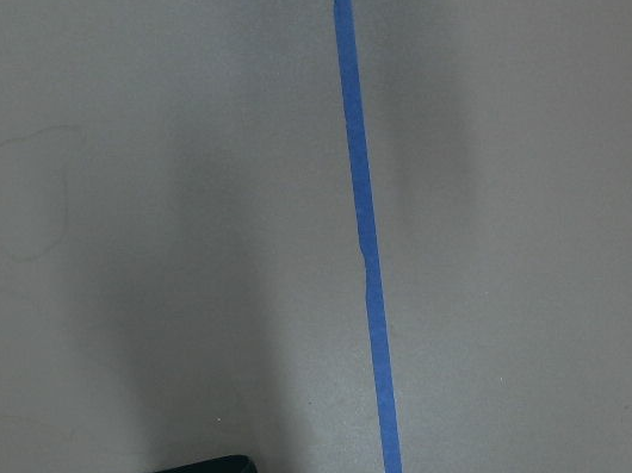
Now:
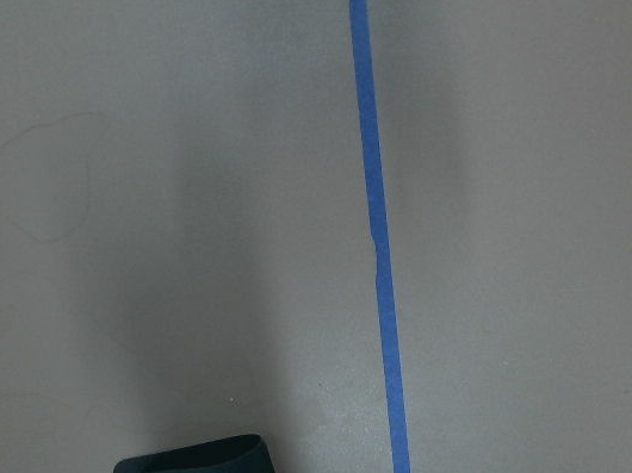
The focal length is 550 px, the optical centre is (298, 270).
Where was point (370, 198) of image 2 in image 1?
[358, 211]
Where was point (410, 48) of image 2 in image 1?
[398, 53]
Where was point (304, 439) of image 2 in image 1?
[295, 458]
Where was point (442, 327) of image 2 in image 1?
[435, 342]
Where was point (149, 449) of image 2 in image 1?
[136, 471]
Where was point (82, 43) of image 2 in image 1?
[57, 53]
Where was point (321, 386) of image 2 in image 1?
[311, 405]
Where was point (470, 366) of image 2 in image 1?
[464, 382]
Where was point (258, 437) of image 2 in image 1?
[246, 459]
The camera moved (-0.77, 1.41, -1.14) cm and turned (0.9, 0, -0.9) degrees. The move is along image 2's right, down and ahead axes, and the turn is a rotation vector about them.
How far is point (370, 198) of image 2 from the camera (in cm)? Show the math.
In image 1: (358, 211)
Lens distortion: small
Without the rotation = (358, 211) rotated by (-0.9, 0, 0.9) degrees = (359, 221)
Disparity in y = 221 − 198 = 23 px
Pixels from centre = 221 − 270 = -49 px
Depth = (focal length × move down − pixels from centre × move ahead) / disparity = (550 × 1.41 − (-49) × (-1.14)) / 23 = (775.5 − 55.86) / 23 = 719.64 / 23 = 31.3 cm
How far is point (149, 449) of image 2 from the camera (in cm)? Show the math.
In image 1: (136, 471)
Lens distortion: small
Without the rotation = (136, 471) rotated by (-0.9, 0, 0.9) degrees = (132, 478)
Disparity in y = 478 − 449 = 29 px
Pixels from centre = 478 − 270 = 208 px
Depth = (focal length × move down − pixels from centre × move ahead) / disparity = (550 × 1.41 − 208 × (-1.14)) / 29 = (775.5 − (-237.12)) / 29 = 1012.62 / 29 = 34.9 cm
